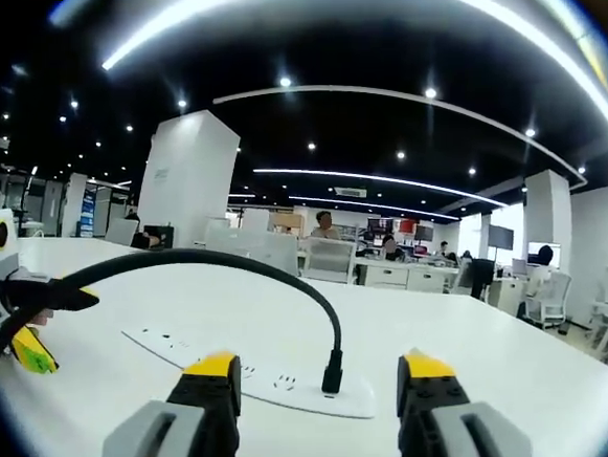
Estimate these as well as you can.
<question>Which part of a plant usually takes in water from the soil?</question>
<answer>The roots</answer>
<question>which is deeper the spot at (286, 420) or the black USB plug seen at (332, 379)</question>
<answer>the black USB plug seen at (332, 379)</answer>
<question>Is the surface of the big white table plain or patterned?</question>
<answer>Plain</answer>
<question>Please report the distance between the lens and the white power strip seen at (277, 381). [meters] No need to be exact.</question>
<answer>0.2 m</answer>
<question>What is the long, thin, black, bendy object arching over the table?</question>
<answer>Cable</answer>
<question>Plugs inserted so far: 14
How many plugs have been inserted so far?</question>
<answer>14 plugs</answer>
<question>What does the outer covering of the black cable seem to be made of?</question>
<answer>Rubber or plastic</answer>
